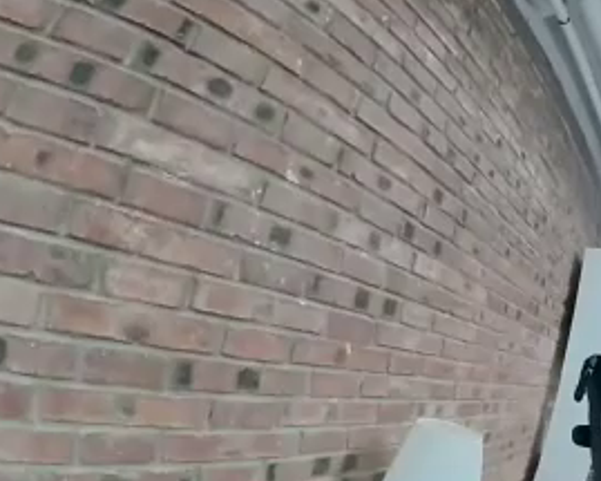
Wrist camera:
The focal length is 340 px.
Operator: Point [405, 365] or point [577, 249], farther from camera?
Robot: The farther one is point [577, 249].
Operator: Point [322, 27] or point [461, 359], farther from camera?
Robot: The farther one is point [461, 359].
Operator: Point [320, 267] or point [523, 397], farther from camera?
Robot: The farther one is point [523, 397].
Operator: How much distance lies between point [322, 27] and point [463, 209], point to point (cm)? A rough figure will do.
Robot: approx 55 cm
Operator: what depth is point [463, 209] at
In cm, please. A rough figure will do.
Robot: Maybe 85 cm.
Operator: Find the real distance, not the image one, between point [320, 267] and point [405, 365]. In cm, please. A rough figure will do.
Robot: Approximately 33 cm.
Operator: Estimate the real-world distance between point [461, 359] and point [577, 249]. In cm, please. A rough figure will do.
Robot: approx 116 cm
